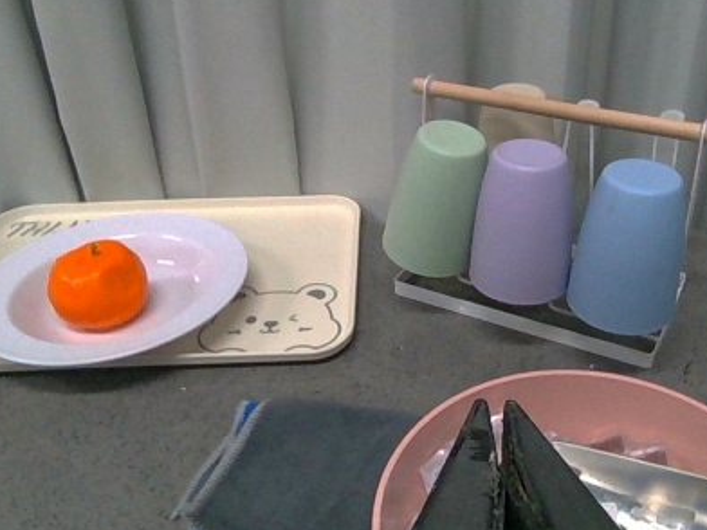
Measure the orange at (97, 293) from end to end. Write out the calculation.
Actual size ≈ 7.4 cm
Endpoints: (97, 240), (97, 330)
Size in the image = 330 − 240 = 90 px
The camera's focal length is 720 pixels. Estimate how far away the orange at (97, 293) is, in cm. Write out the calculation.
Depth = focal length × actual size ÷ size in the image = 720 × 7.4 ÷ 90 = 59.2 cm
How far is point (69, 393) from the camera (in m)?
0.538
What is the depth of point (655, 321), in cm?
50.6
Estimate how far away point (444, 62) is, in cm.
68.7
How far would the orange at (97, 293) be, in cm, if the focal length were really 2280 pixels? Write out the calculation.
Depth = focal length × actual size ÷ size in the image = 2280 × 7.4 ÷ 90 = 187.5 cm
